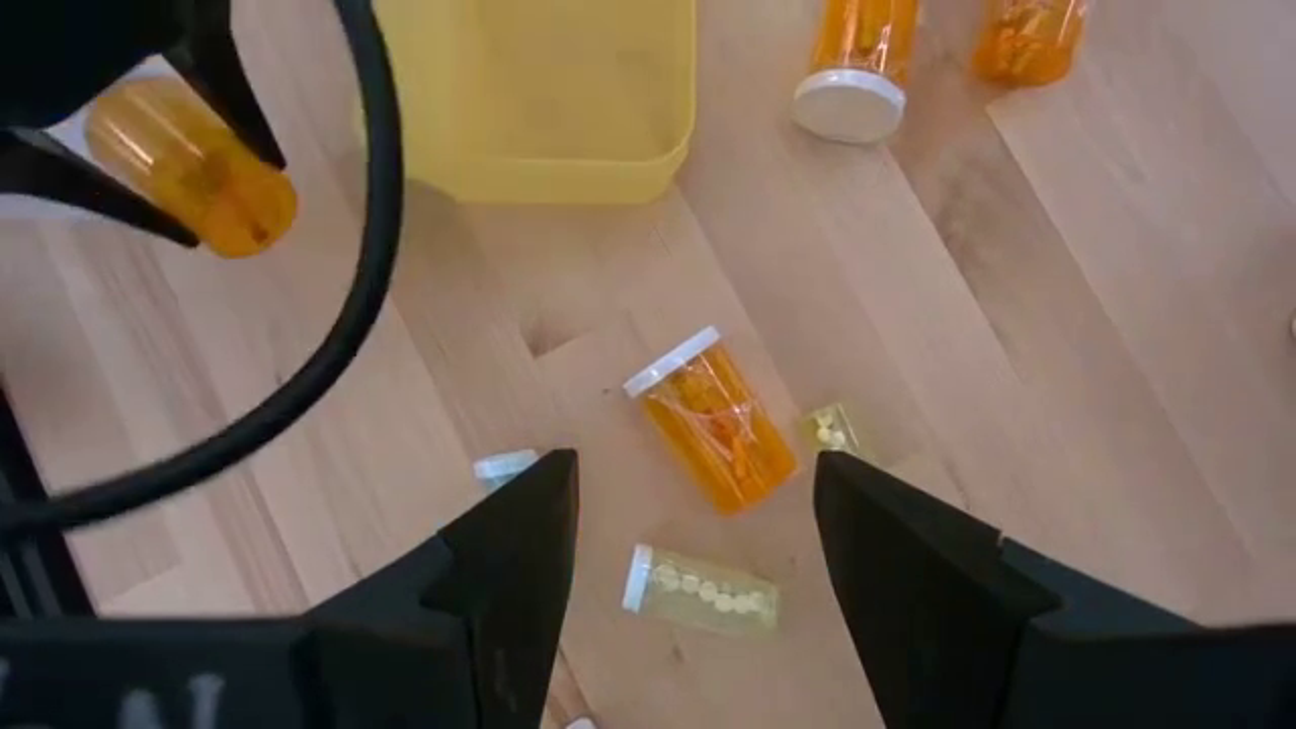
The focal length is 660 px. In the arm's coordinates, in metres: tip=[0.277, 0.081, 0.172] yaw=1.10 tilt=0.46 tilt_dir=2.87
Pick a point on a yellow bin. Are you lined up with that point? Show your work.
Yellow bin: at (547, 84)
Spot straight below the gripper: (711, 446)
Offset right in the image ≈ -0.076 m
Offset up in the image ≈ 0.168 m
Image right, in the arm's axes = (cos(yaw), sin(yaw)) = (cos(1.10), sin(1.10)) = (0.454, 0.891)
Image up, in the arm's axes = (-sin(yaw), cos(yaw)) = (-0.891, 0.454)
Move = offset right · image right + offset up · image up = -0.076 · (0.454, 0.891) + 0.168 · (-0.891, 0.454) = (-0.184, 0.009) m
New position = tip + move = (0.277, 0.081) + (-0.184, 0.009) = (0.093, 0.090) m
Length of the move = √((-0.184)² + 0.009²) = 0.184 m
Lined up (within 0.02 m)? 0.184 ≥ 0.02, so no
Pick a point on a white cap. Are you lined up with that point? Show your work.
White cap: at (847, 102)
Spot straight below the gripper: (711, 446)
Offset right in the image ≈ 0.057 m
Offset up in the image ≈ 0.142 m
Image right, in the arm's axes = (cos(yaw), sin(yaw)) = (cos(1.10), sin(1.10)) = (0.454, 0.891)
Image up, in the arm's axes = (-sin(yaw), cos(yaw)) = (-0.891, 0.454)
Move = offset right · image right + offset up · image up = 0.057 · (0.454, 0.891) + 0.142 · (-0.891, 0.454) = (-0.101, 0.115) m
New position = tip + move = (0.277, 0.081) + (-0.101, 0.115) = (0.176, 0.196) m
Length of the move = √((-0.101)² + 0.115²) = 0.153 m
Lined up (within 0.02 m)? 0.153 ≥ 0.02, so no
